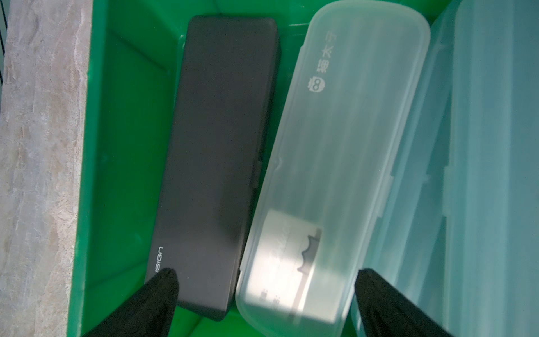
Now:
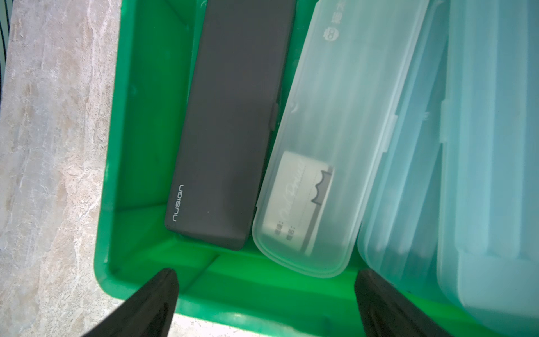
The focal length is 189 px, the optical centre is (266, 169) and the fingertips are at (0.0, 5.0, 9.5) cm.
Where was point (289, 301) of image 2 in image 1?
out of view
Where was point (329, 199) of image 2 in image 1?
[317, 267]
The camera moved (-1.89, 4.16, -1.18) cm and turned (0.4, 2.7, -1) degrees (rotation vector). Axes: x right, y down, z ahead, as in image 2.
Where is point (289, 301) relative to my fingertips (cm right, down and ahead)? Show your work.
Match in image 1: out of view, so can't triangulate
Depth ≈ 11.2 cm
Right of the camera ≈ 1.4 cm
Down from the camera ≈ 7.3 cm
Offset = (right, down, depth) - fingertips = (1.4, 7.3, 11.2) - (0.0, 5.0, 9.5) = (1.4, 2.3, 1.7) cm
If I closed now, would that point be between the fingertips? no
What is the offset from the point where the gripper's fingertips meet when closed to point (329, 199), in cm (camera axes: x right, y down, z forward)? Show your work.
Match in image 1: (317, 267)
Lens distortion: small
With the camera's turn undone = (317, 267) rotated by (-0.4, -2.7, 1) degrees = (306, 268)
Disparity in y = 268 - 199 = 69 px
Pixels from centre = 268 - 169 = 99 px
Depth = (focal length * move down - pixels from centre * move ahead) / disparity = (189 * 4.16 - 99 * (-1.18)) / 69 = (786.24 - (-116.82)) / 69 = 903.06 / 69 = 13.1 cm
Right of the camera ≈ 4.4 cm
Down from the camera ≈ 1.9 cm
Offset = (right, down, depth) - fingertips = (4.4, 1.9, 13.1) - (0.0, 5.0, 9.5) = (4.4, -3.1, 3.6) cm
If I closed now, would that point be between the fingertips? no
